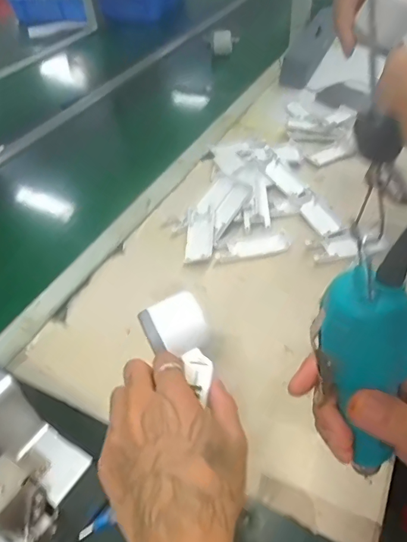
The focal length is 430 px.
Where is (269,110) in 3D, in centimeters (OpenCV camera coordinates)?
(14.0, -33.9, 89.8)

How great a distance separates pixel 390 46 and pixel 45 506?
522 millimetres

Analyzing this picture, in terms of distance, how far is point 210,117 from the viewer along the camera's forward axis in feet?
5.210

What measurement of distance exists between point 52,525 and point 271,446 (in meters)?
0.216

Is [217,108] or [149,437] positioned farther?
[217,108]

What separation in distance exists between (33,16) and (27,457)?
63.78 inches

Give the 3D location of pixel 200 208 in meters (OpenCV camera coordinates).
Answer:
(-0.005, -0.093, 0.641)

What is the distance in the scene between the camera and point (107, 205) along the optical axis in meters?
2.002

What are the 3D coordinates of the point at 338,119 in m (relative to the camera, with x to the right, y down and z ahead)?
(0.266, -0.297, 0.837)

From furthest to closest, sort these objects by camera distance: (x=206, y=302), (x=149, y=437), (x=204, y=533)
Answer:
(x=206, y=302) → (x=149, y=437) → (x=204, y=533)

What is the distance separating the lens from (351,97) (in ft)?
2.905

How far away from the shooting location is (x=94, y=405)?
448 mm

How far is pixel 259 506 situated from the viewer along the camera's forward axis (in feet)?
1.207

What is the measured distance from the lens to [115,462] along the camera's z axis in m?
0.279

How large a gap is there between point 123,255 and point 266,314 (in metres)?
0.217

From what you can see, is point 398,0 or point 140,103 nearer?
point 398,0

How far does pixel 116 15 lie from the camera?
1393mm

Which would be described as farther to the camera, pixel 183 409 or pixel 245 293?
pixel 245 293

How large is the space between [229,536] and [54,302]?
0.387 meters

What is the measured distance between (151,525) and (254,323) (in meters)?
0.292

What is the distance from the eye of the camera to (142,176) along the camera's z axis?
73.69 inches

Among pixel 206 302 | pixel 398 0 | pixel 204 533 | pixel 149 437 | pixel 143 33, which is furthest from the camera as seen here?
pixel 143 33

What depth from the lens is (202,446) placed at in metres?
0.268
